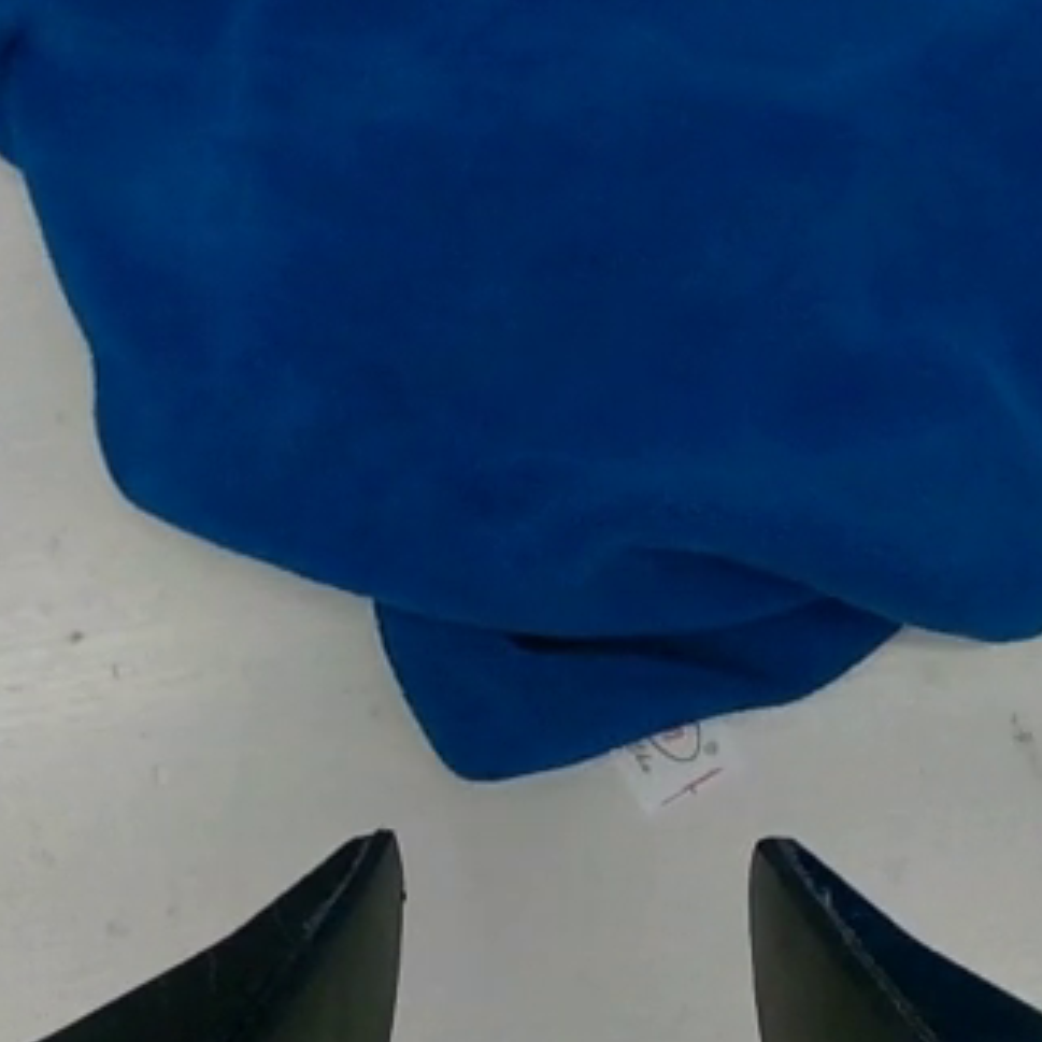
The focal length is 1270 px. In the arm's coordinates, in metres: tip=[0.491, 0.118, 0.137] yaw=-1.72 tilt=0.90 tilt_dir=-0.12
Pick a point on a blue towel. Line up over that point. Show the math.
Blue towel: at (646, 304)
Spot straight below the gripper: (602, 811)
Error right in the image ≈ 0.010 m
Error up in the image ≈ 0.095 m
Image right, in the arm's axes = (cos(yaw), sin(yaw)) = (cos(-1.72), sin(-1.72)) = (-0.149, -0.989)
Image up, in the arm's axes = (-sin(yaw), cos(yaw)) = (0.989, -0.149)
Move = error right * image right + error up * image up = 0.010 * (-0.149, -0.989) + 0.095 * (0.989, -0.149) = (0.092, -0.024) m
New position = tip + move = (0.491, 0.118) + (0.092, -0.024) = (0.583, 0.094) m
Length of the move = sqrt(0.092^2 + (-0.024)^2) = 0.095 m
Lined up before moving (within 0.02 m)? 0.095 >= 0.02, so no
